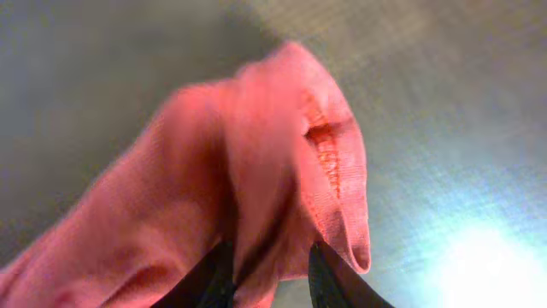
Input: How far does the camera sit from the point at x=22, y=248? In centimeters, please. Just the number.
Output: 10.7
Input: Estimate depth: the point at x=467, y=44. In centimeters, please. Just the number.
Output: 7.8
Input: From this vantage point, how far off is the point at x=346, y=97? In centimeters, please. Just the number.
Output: 8.4
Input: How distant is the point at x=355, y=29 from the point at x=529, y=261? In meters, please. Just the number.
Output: 0.090
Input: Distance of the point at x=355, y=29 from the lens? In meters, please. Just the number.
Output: 0.080
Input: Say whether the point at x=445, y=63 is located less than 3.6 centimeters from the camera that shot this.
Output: Nope
